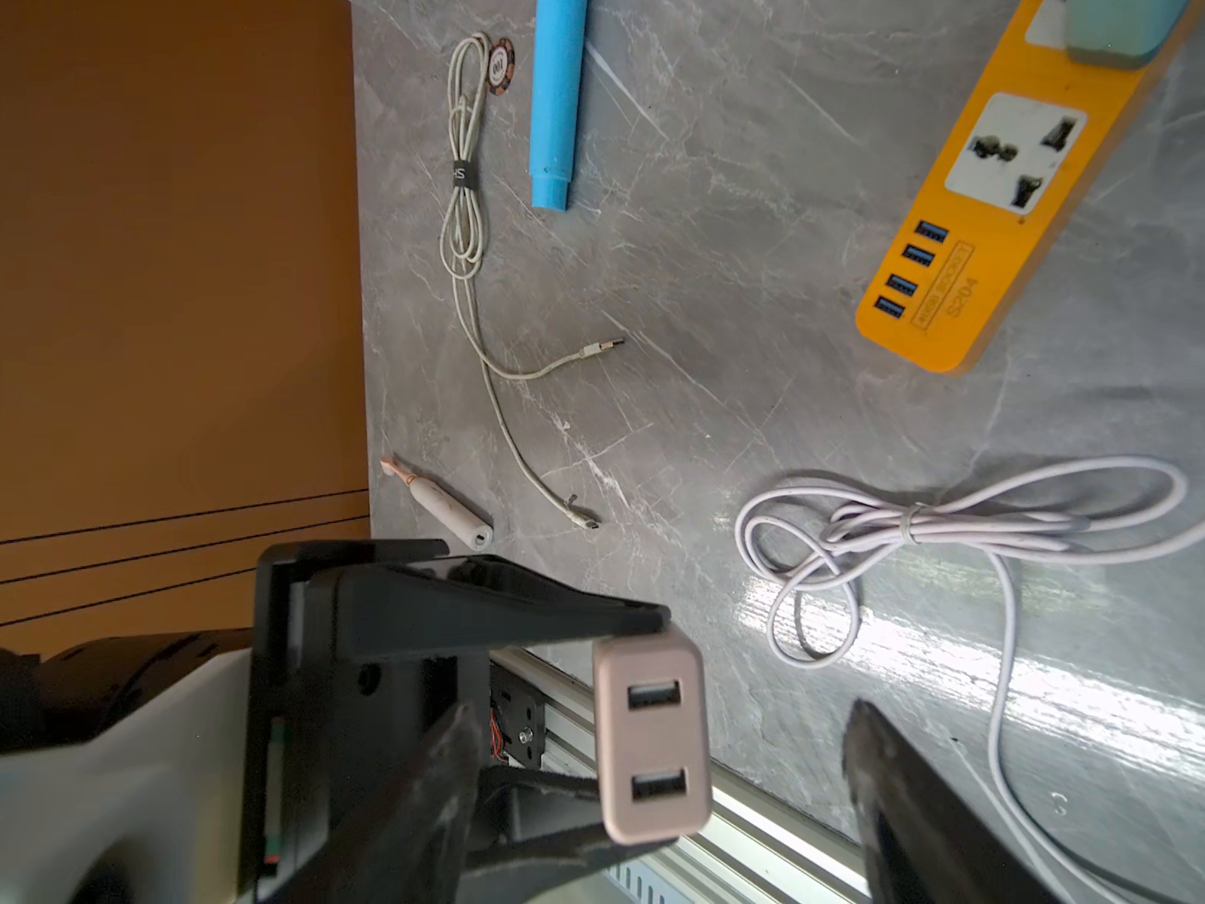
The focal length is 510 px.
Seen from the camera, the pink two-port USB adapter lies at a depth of 11.8 centimeters.
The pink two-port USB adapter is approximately 2.7 centimeters in width.
